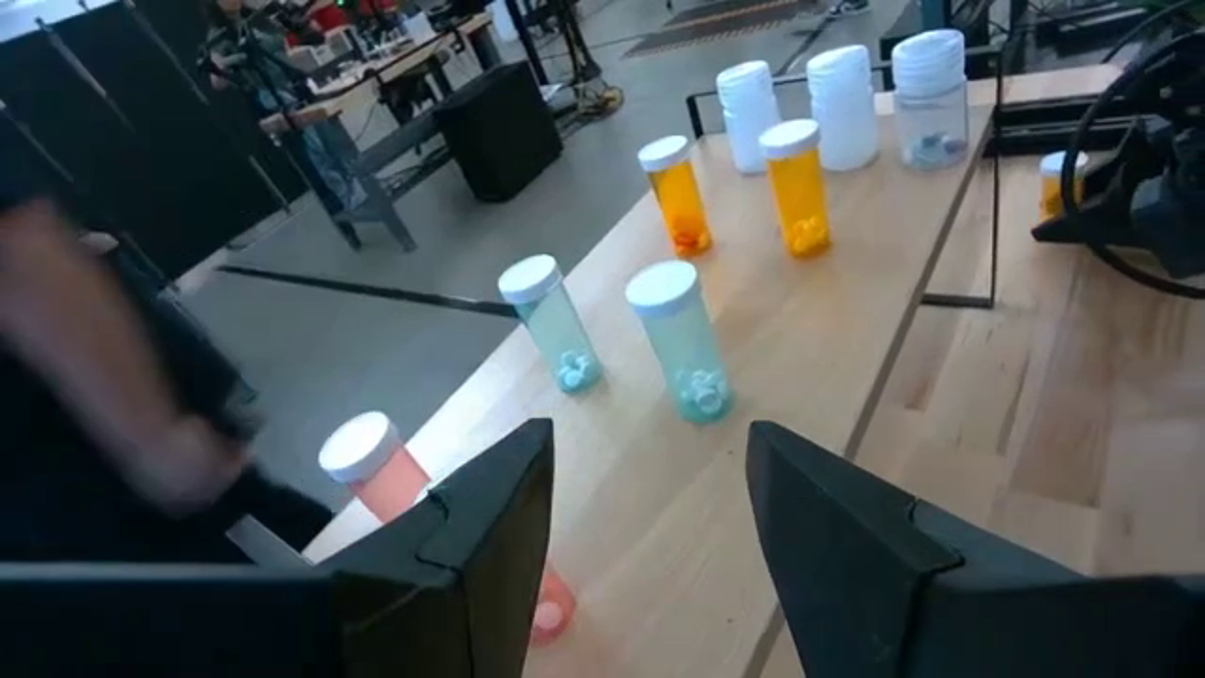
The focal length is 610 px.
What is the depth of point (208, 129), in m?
3.71
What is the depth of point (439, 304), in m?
2.74
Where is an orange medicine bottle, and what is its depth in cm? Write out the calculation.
Position in the image: (787, 142)
Edges: (788, 122), (800, 255)
Size in pixels = √((800 - 788)² + (255 - 122)²) = 134 px
Real size ≈ 6.3 cm
Distance = focal length · real size / size in pixels = 610 · 6.3 / 134 = 28.7 cm
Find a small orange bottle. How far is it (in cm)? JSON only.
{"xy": [663, 157], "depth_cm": 30.5}
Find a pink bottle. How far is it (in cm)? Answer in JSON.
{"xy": [366, 460], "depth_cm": 19.8}
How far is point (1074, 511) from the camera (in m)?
0.30
